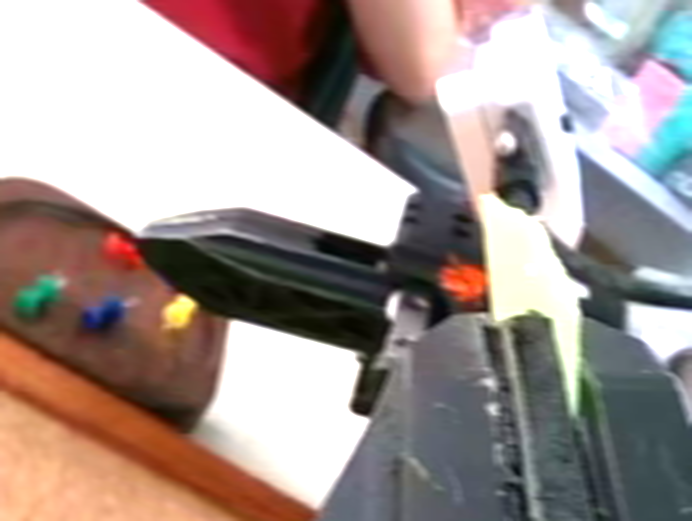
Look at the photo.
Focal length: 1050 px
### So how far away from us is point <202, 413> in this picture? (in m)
0.313

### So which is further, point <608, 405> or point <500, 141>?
point <500, 141>

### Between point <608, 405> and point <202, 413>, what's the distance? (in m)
0.250

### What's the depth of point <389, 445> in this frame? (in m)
0.073

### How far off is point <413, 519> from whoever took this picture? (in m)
0.064

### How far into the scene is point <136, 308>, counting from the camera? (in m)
0.336

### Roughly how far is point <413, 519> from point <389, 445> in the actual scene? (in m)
0.010

